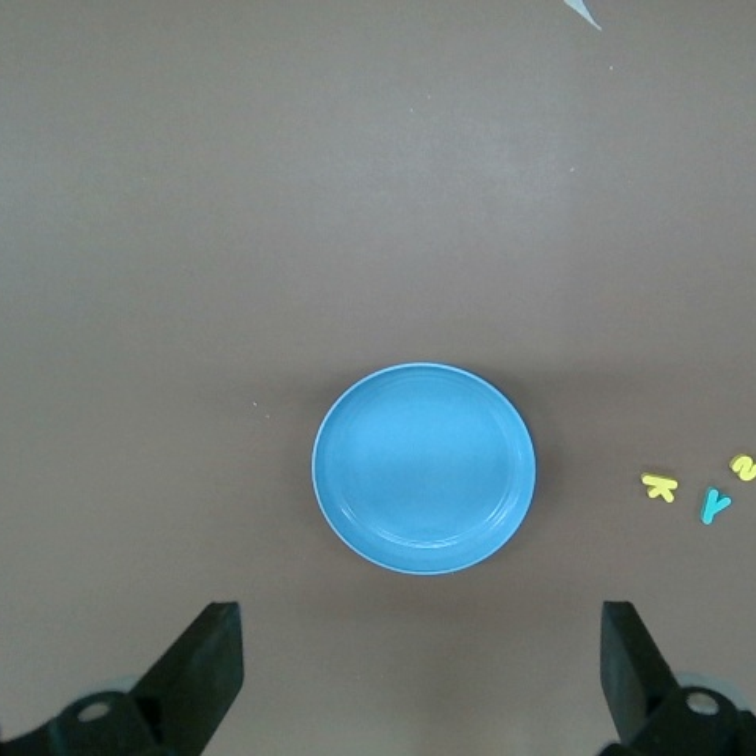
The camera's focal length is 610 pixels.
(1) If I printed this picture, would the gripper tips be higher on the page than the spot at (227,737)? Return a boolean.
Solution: true
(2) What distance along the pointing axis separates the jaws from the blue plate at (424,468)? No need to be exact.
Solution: 40 centimetres
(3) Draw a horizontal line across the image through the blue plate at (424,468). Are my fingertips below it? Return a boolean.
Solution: true
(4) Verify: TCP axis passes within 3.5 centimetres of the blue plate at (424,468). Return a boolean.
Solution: false
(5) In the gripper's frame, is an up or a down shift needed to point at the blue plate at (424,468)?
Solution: down
